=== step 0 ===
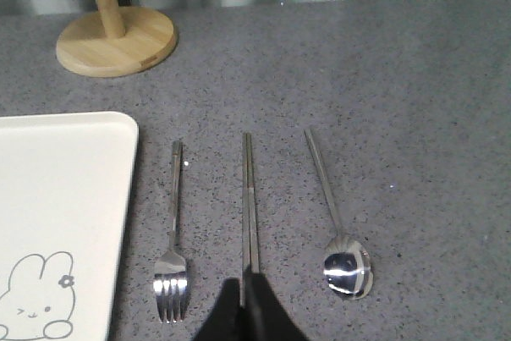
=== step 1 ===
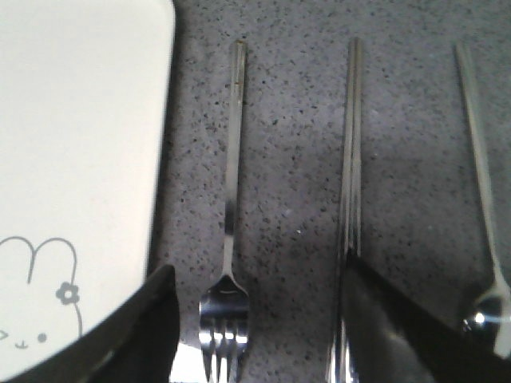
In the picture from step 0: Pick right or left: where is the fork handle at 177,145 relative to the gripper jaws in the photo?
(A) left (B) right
A
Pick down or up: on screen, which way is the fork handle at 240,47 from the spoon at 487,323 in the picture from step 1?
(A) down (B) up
B
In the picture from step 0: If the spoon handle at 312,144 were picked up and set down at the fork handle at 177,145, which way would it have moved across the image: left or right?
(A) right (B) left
B
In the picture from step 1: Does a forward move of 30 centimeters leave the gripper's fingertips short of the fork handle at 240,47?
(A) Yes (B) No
B
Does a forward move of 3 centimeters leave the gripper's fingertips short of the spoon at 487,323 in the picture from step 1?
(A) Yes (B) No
A
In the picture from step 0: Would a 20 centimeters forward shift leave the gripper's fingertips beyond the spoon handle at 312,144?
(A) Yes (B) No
B
